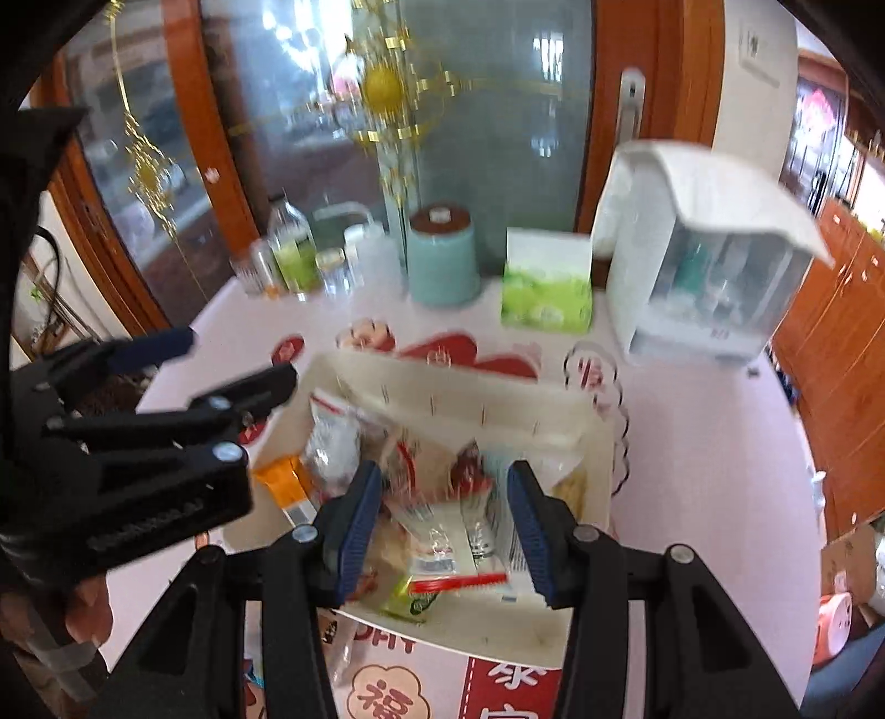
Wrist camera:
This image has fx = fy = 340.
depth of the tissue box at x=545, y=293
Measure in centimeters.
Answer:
43.5 centimeters
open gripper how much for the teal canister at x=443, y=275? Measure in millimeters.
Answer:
98 millimeters
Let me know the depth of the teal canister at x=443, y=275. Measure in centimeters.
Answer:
46.6 centimeters
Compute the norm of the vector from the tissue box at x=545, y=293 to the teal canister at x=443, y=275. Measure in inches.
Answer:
5.7 inches
